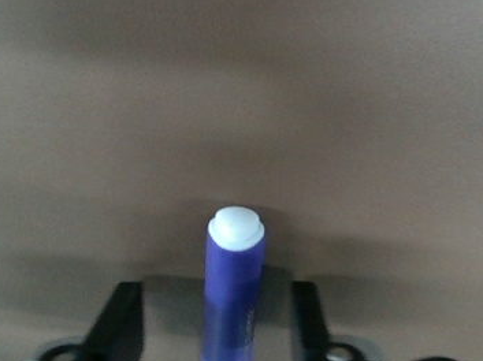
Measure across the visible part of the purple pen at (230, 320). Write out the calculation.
Real span ≈ 1.4 cm
Edge pixels: (204, 318), (253, 322)
Span in pixels = sqrt((253 - 204)^2 + (322 - 318)^2) = 49 px
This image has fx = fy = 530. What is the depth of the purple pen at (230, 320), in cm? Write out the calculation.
Distance = focal length * real span / span in pixels = 530 * 1.4 / 49 = 15.1 cm
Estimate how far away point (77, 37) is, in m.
0.13
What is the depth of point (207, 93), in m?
0.13
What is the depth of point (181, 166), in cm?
14.1
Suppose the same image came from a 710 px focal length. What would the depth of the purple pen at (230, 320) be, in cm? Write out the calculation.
Distance = focal length * real span / span in pixels = 710 * 1.4 / 49 = 20.3 cm
